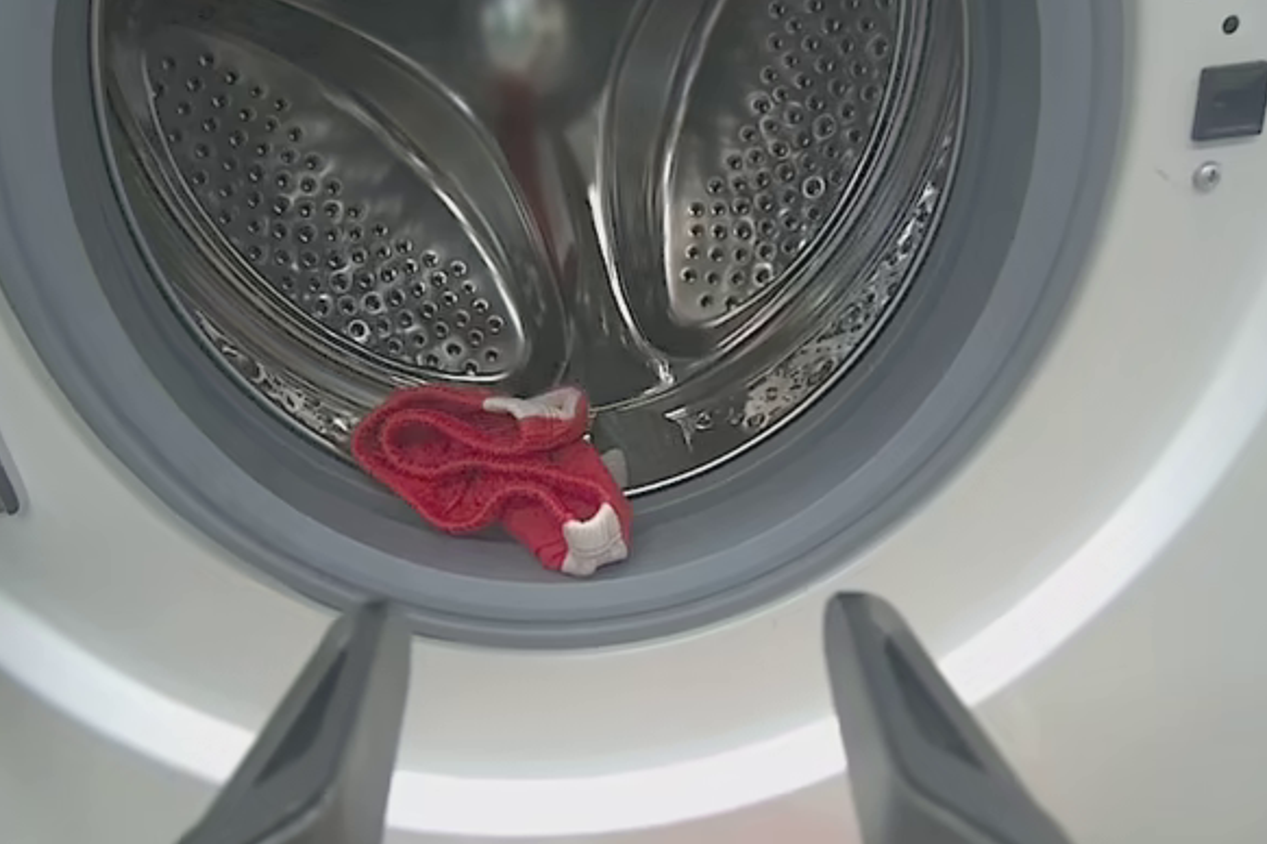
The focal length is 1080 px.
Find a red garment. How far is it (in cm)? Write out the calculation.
Pixel: (486, 457)
Endpoints: (376, 478), (614, 482)
Size in pixels = sqrt((614 - 376)^2 + (482 - 478)^2) = 238 px
Physical size ≈ 8.6 cm
Depth = focal length * physical size / size in pixels = 1080 * 8.6 / 238 = 39.0 cm
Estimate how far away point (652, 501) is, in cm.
39.0
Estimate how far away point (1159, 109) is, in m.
0.297
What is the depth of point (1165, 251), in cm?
31.7
